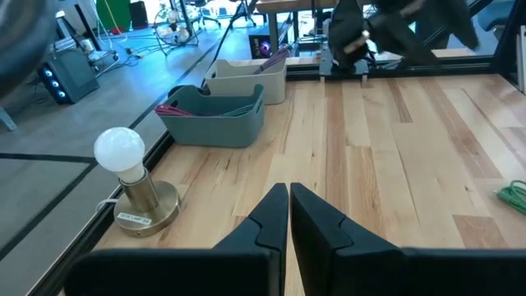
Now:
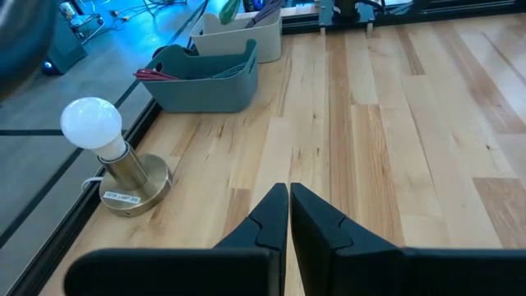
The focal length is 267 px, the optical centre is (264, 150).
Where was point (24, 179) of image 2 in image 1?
[22, 203]
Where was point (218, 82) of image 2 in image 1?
[228, 120]
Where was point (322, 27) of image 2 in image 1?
[322, 76]
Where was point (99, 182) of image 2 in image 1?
[113, 204]
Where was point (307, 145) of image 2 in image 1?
[306, 180]
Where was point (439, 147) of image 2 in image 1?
[423, 187]
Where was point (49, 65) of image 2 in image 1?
[63, 94]
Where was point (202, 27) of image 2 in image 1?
[215, 71]
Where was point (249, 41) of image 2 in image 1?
[257, 86]
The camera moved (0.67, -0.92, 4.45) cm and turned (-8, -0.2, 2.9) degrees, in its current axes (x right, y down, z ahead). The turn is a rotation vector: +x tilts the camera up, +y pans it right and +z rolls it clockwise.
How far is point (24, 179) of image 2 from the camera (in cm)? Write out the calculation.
Same point in image 1: (22, 203)
Lens distortion: small
With the camera's turn undone = (22, 203) rotated by (8, 0.2, -2.9) degrees = (31, 177)
Shift in x = 31 − 24 = 7 px, too small to triangulate
Depth ≈ 175.3 cm
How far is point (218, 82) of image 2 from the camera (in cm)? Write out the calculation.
Same point in image 1: (228, 120)
Lens distortion: small
With the camera's turn undone = (228, 120) rotated by (8, 0.2, -2.9) degrees = (226, 83)
Shift in x = 226 − 218 = 8 px, too small to triangulate
Depth ≈ 43.1 cm
